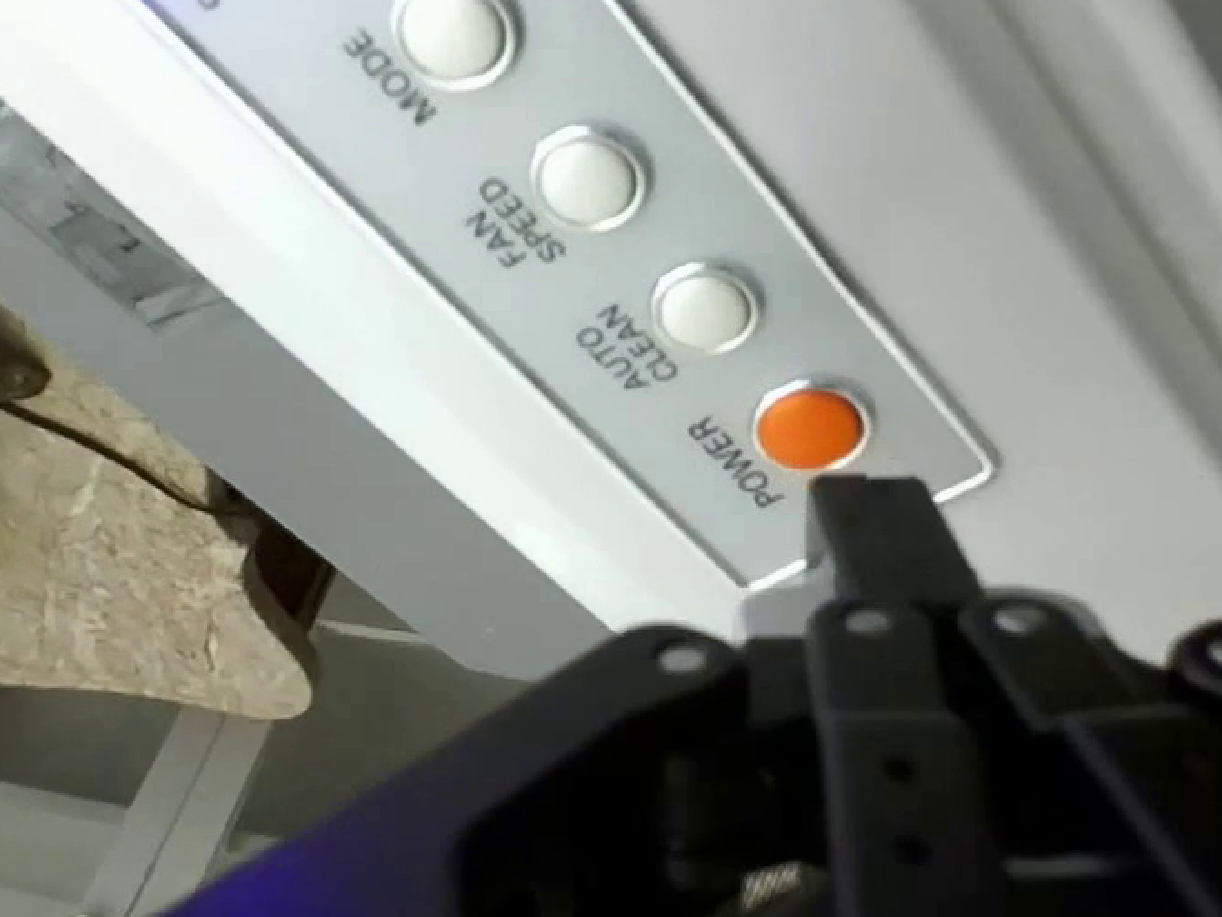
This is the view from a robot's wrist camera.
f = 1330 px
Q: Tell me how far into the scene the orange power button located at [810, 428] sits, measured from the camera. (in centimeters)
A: Approx. 19.8 cm
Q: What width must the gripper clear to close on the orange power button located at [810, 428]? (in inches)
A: Approx. 0.7 in
